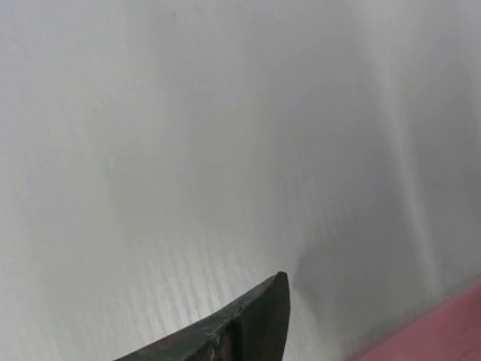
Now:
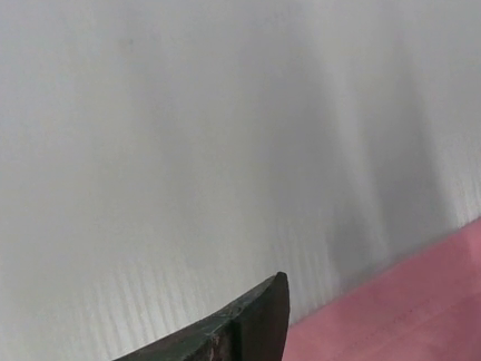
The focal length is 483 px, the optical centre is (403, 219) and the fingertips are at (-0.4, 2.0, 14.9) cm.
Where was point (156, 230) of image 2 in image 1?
[183, 233]
